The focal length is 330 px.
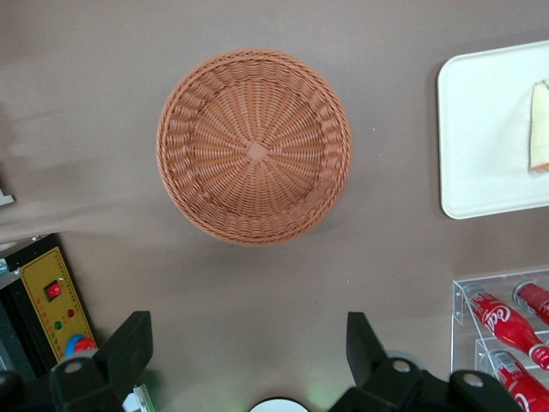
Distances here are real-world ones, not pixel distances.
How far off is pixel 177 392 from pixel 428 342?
1.688ft

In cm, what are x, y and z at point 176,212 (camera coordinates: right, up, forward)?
(-17.5, -0.3, 57.9)

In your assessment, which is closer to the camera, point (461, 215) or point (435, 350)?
point (461, 215)

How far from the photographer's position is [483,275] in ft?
2.020

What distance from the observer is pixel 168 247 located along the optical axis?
596mm

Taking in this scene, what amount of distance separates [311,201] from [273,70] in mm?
207

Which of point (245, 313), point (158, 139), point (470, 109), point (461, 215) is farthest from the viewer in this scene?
point (245, 313)

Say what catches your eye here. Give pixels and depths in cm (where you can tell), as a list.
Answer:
- cola bottles (503,318): 51.9 cm
- tray (480,138): 54.9 cm
- sandwich (539,127)
- basket (254,147): 53.6 cm

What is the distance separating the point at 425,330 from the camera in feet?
2.114

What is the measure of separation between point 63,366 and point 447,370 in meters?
0.751

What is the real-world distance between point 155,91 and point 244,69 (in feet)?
0.500

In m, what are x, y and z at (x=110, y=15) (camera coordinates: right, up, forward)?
(-0.251, 0.293, 0.498)

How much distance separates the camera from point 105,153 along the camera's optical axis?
0.552 meters

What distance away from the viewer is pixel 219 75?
0.488 metres

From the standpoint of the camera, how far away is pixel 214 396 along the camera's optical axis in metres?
0.680

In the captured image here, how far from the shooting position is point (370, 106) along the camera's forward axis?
53.6 centimetres

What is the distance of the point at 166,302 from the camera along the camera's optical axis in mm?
624

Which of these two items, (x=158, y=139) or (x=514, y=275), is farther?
(x=514, y=275)
